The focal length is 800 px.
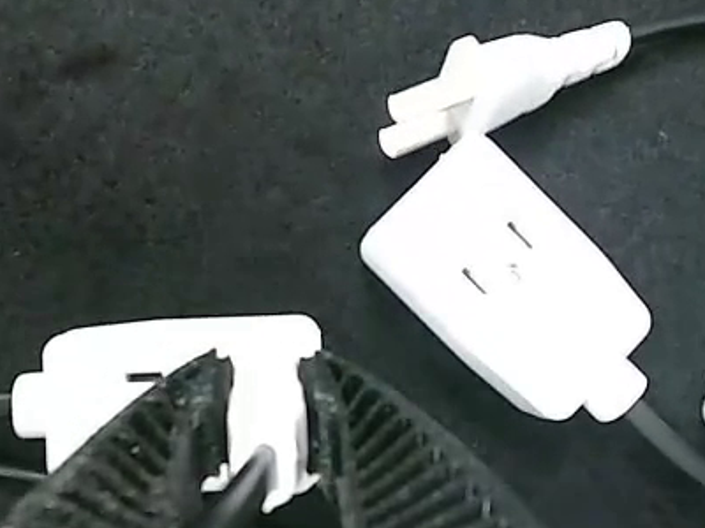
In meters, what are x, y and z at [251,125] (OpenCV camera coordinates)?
(-0.021, -0.029, 0.165)

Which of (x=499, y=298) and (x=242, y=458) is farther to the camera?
(x=499, y=298)

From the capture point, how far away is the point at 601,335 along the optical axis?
0.144 meters

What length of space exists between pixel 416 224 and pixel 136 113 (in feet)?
0.211

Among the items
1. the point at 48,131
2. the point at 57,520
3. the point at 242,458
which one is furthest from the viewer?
the point at 48,131

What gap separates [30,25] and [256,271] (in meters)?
0.070

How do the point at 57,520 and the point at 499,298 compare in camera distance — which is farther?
the point at 499,298

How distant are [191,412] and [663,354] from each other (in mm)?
98

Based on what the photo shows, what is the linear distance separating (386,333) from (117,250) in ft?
0.187

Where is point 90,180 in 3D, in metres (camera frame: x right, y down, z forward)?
(-0.053, -0.017, 0.162)

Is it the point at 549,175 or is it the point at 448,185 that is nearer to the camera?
the point at 448,185

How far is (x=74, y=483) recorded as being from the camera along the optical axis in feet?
0.315

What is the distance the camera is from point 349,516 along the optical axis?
0.320 feet

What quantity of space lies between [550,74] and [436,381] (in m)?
0.063

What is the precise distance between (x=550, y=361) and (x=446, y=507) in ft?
0.176

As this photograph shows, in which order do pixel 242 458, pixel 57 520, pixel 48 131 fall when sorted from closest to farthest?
pixel 57 520
pixel 242 458
pixel 48 131

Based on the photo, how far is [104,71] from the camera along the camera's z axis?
6.50 inches

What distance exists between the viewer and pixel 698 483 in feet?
0.523

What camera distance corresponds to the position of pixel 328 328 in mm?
160

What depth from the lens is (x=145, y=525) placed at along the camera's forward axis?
9.3 cm

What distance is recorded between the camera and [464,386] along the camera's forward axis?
0.160m

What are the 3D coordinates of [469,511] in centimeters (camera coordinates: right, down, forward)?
(1.4, 2.9, 9.6)

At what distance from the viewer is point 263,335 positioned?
0.448ft
